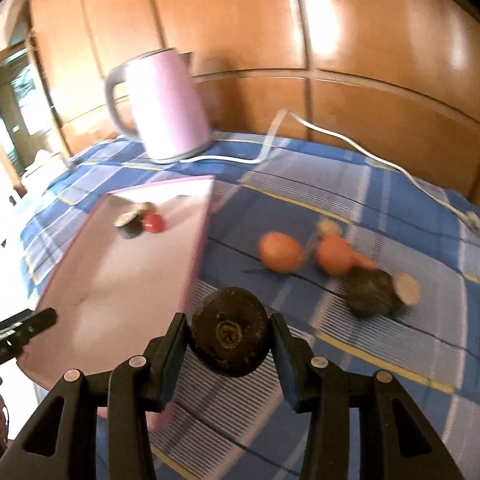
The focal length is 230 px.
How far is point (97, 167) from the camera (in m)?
0.54
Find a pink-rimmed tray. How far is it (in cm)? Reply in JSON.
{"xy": [114, 292], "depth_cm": 21.8}
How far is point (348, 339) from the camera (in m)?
0.16
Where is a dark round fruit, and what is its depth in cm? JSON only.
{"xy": [231, 325], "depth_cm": 9.4}
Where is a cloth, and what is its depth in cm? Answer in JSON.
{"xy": [239, 424], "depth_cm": 12.8}
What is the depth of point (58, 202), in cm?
45.2
